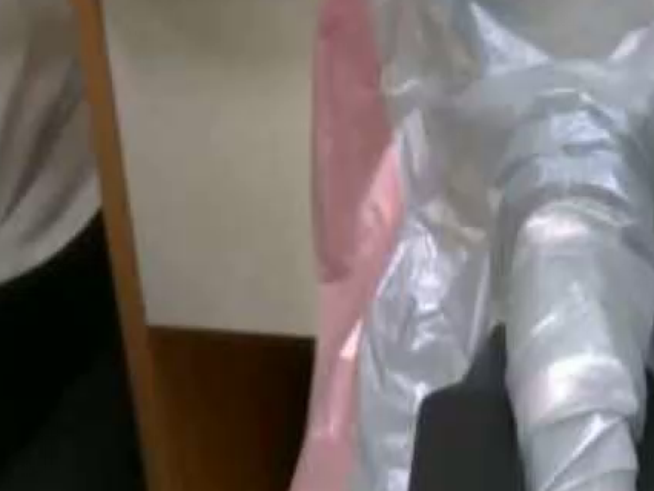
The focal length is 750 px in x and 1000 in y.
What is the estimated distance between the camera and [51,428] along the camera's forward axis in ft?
1.887

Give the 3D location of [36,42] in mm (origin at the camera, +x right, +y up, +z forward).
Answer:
(-145, 77, 436)

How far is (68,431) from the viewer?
1.955 ft

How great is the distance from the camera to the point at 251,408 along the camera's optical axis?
0.572 meters

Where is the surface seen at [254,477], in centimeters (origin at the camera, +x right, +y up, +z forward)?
(-5.3, -13.3, 58.3)

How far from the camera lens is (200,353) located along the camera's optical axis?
479 millimetres

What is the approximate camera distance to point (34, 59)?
17.11 inches

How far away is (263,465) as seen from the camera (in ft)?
1.964

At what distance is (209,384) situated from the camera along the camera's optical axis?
49.6 cm

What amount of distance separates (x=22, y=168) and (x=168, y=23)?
116mm

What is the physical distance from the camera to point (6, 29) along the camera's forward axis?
41.6 centimetres

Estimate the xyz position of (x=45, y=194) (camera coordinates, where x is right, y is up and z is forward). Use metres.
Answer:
(-0.145, 0.018, 0.440)

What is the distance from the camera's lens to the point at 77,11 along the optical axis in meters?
0.370
